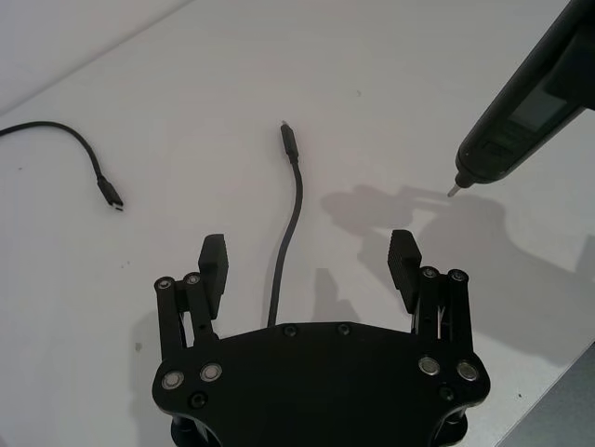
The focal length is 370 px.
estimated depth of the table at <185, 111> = 337 millimeters
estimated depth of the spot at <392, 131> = 323 millimeters
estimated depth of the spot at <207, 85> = 356 millimeters
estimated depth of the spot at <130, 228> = 275 millimeters
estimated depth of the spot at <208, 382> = 96 millimeters
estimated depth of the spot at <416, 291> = 147 millimeters
